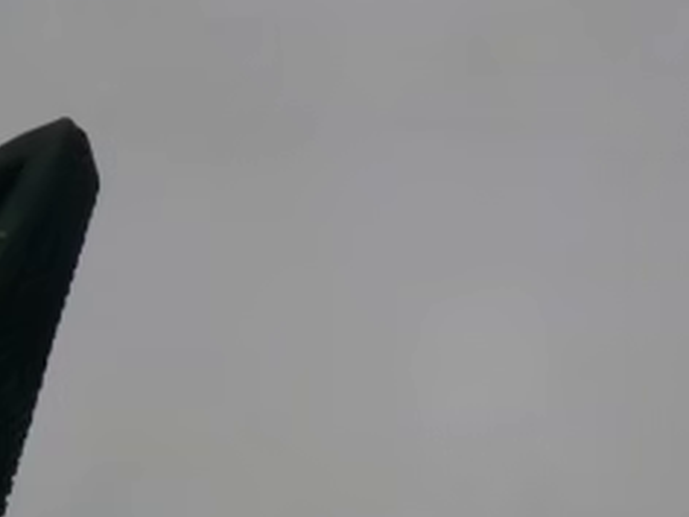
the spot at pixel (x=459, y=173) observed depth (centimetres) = 33.3
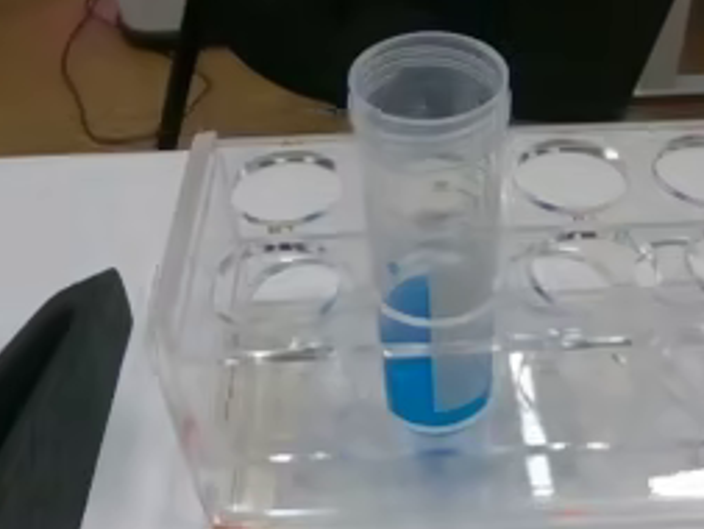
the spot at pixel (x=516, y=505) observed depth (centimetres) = 23.5
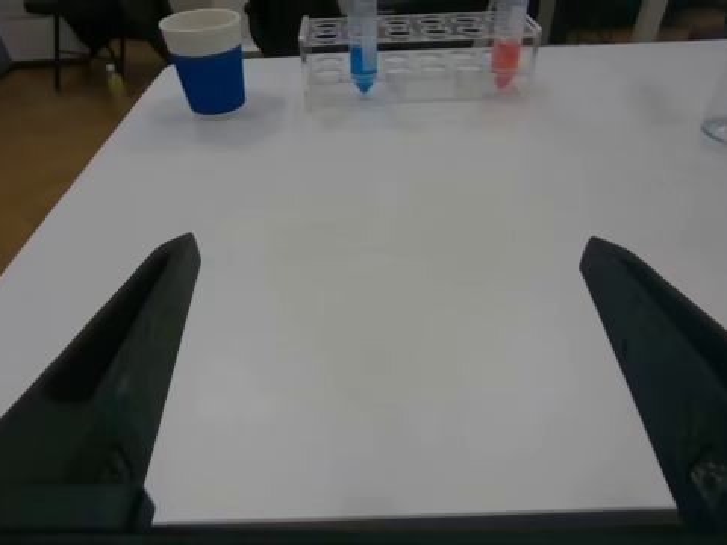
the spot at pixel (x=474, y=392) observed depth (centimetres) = 25.7
